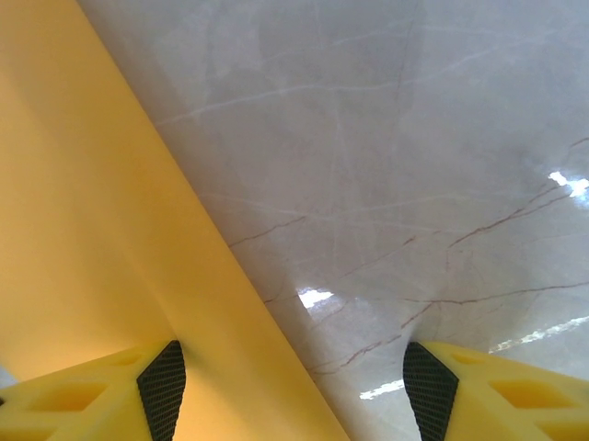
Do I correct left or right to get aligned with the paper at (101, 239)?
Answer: left
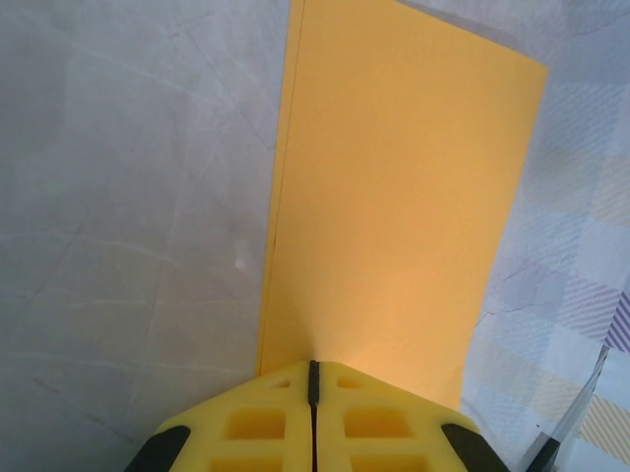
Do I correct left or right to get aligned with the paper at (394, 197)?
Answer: right
